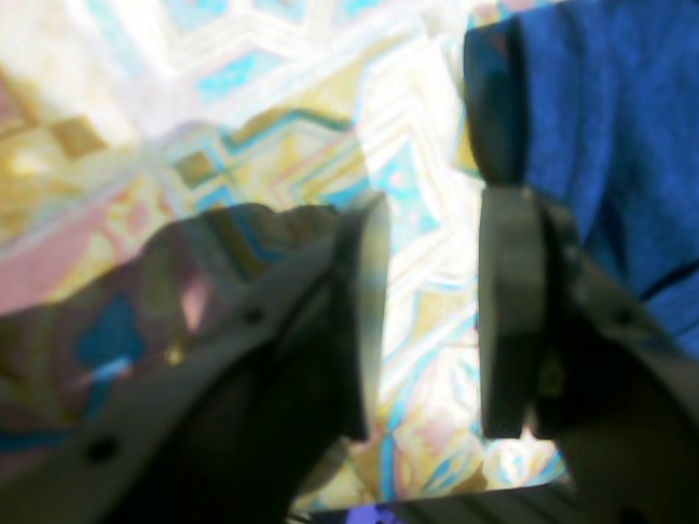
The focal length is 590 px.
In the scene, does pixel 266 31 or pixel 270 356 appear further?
pixel 266 31

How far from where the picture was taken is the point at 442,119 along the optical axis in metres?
0.171

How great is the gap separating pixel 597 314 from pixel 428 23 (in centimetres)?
11.3

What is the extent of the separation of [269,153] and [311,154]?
0.011 metres

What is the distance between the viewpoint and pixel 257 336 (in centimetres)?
8.3

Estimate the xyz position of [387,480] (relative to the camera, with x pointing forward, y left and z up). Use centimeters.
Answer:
(18.6, -1.3, -6.9)

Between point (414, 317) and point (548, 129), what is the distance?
68mm

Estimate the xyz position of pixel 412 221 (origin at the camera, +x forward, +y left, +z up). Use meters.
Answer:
(0.173, -0.019, 0.012)

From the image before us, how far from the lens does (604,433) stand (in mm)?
79

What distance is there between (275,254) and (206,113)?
37mm

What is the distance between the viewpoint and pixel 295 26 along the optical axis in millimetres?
147

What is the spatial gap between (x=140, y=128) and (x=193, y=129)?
1.1 centimetres

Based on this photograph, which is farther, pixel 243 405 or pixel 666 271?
pixel 666 271

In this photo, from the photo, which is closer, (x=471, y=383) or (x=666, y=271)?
(x=666, y=271)

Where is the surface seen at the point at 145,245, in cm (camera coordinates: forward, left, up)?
(14.1, 4.4, 0.4)

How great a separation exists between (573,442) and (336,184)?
9.4 cm

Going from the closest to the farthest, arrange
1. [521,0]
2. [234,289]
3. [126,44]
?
[126,44], [234,289], [521,0]

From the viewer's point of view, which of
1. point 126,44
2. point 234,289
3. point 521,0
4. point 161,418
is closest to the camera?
point 161,418

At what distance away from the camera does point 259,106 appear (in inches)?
5.78

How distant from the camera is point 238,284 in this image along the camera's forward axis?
0.152 meters

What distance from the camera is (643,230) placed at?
0.160 metres

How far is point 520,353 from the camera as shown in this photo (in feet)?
0.290

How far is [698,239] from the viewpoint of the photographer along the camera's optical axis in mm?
160
